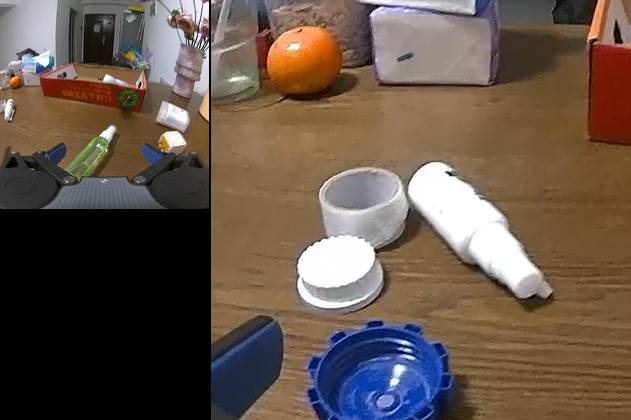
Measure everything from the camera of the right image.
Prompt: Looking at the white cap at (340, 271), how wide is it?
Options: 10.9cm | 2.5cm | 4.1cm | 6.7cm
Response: 4.1cm

